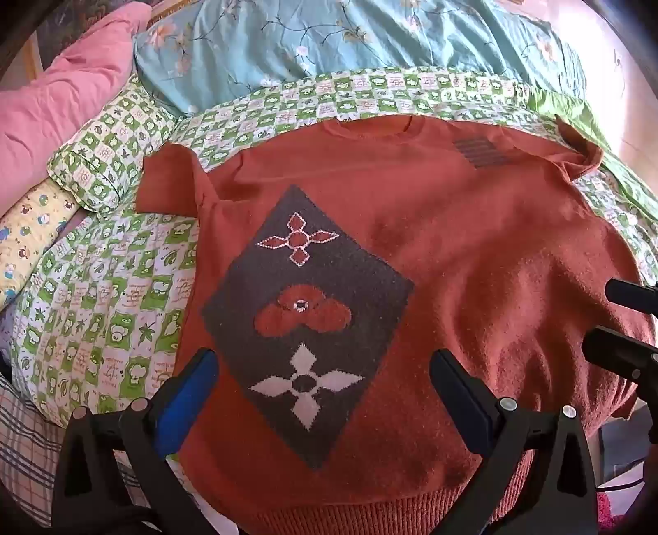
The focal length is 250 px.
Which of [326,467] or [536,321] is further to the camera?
[536,321]

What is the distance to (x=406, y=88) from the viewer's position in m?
0.422

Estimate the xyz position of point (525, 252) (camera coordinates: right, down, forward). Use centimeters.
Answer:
(17.3, -2.1, 16.7)

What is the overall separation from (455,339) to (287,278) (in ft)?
0.443

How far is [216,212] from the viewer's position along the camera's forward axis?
9.36 inches

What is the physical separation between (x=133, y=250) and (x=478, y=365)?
0.403m

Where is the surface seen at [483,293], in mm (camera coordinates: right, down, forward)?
(120, 12, 163)

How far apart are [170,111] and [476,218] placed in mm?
729

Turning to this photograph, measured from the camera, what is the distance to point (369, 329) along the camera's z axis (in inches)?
6.61

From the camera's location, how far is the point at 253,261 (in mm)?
215

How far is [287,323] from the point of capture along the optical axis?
179 mm

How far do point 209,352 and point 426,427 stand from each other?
0.405 ft

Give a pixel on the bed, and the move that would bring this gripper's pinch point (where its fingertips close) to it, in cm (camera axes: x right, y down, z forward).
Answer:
(123, 312), offset (-22.0, 0.5, 8.3)

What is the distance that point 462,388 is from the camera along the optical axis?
7.6 cm

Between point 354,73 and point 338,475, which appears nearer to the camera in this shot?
point 338,475

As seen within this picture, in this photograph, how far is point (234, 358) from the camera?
164mm

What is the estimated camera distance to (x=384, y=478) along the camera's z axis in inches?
4.21
